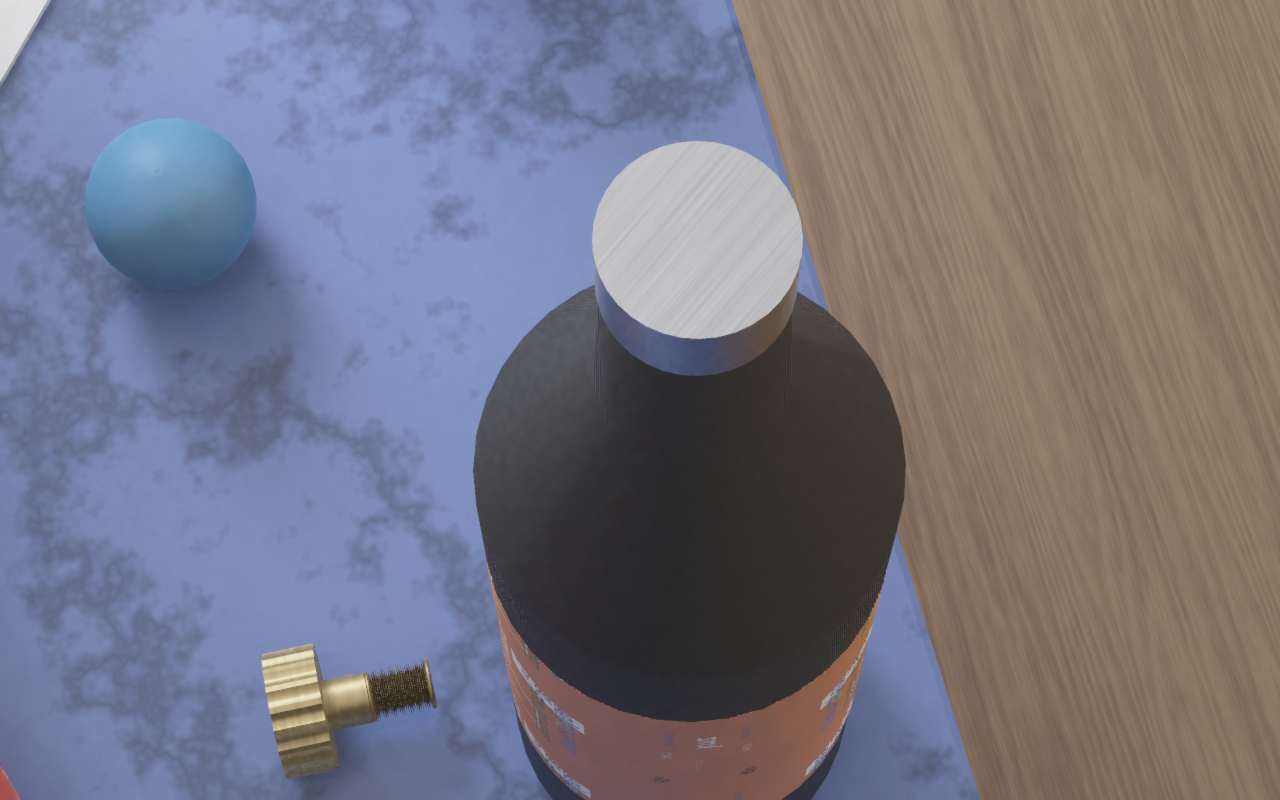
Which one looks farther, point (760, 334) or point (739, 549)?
point (739, 549)

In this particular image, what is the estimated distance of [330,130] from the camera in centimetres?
80.0

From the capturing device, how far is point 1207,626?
5.048 feet

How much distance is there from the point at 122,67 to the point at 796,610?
0.31 meters

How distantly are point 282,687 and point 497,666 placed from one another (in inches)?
2.18

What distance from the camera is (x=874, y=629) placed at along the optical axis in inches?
30.00

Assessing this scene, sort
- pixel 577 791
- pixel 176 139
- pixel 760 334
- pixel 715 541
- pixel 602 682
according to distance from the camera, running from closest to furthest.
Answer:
pixel 760 334 < pixel 715 541 < pixel 602 682 < pixel 577 791 < pixel 176 139

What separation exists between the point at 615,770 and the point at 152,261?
18.0 cm

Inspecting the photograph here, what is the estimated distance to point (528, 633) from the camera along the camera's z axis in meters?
0.59

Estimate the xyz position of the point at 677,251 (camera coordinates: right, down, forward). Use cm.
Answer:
(0.5, -2.1, 47.0)

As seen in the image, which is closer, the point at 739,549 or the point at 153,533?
the point at 739,549

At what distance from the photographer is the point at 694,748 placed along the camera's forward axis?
0.63 meters

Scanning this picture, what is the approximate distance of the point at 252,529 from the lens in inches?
30.31

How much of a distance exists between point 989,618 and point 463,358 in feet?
2.60

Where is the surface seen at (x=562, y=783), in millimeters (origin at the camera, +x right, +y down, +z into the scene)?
(-17, 83, 714)

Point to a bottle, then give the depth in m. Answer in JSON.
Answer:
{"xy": [688, 500], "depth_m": 0.532}

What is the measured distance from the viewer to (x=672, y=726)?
1.992 ft

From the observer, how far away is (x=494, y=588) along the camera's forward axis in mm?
611
